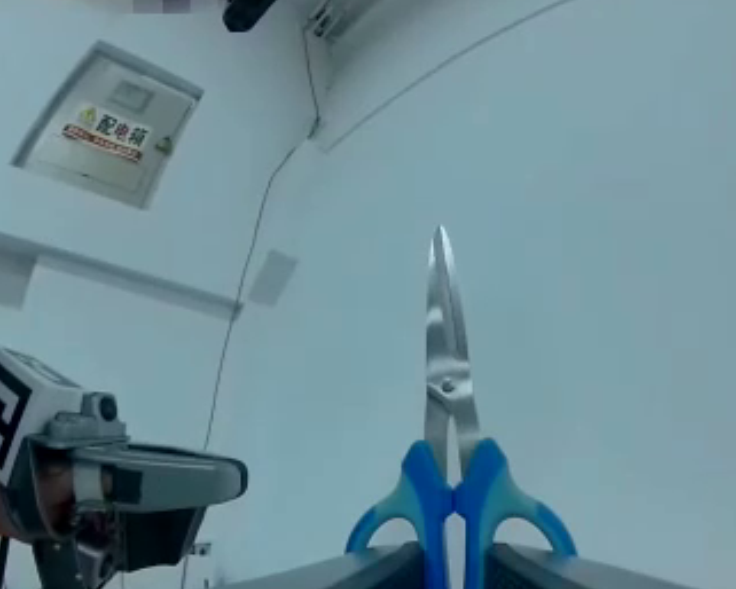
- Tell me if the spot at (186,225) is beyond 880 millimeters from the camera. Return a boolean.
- true
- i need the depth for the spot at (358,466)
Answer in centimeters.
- I'd say 67.6 centimeters.
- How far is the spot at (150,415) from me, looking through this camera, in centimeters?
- 97.8 centimeters or so.
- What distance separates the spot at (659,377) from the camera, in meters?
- I'd say 0.317 meters.
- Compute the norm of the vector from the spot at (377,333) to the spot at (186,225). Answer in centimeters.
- approx 79.5 centimeters
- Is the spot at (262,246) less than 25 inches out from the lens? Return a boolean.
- false
